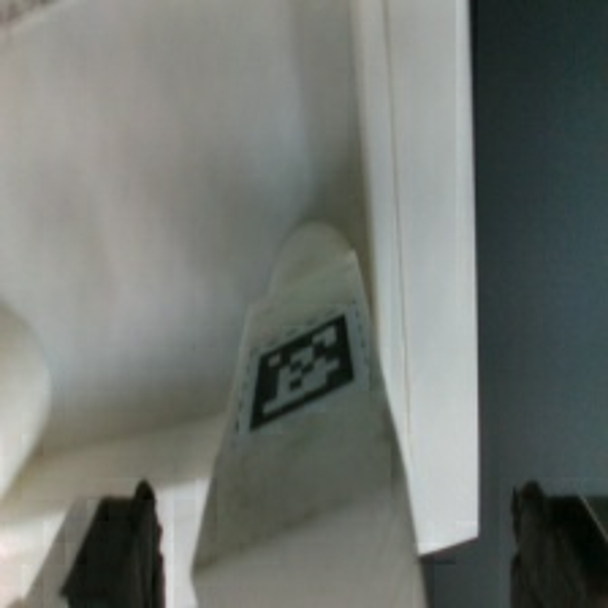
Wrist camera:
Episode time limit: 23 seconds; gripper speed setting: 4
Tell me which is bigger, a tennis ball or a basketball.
A basketball is bigger than a tennis ball.
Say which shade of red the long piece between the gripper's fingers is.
It's white, not red.
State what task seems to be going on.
Handling or assembling tagged parts
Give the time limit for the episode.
The episode's time limit is 23 seconds.
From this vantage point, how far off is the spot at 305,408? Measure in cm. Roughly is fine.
8 cm
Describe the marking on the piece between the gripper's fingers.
A black-and-white pixelated square tag
